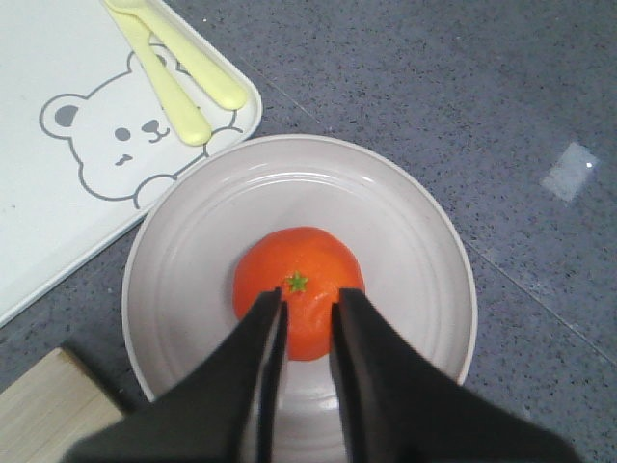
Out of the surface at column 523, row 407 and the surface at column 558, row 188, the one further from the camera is the surface at column 558, row 188.
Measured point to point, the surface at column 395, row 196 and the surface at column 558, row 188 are 13.2 centimeters apart.
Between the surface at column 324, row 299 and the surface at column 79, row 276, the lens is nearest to the surface at column 324, row 299.
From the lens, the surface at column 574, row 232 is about 33.4 centimeters away.
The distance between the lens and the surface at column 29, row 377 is 23.9 centimeters.
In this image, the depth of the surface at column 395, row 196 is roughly 30.7 centimeters.
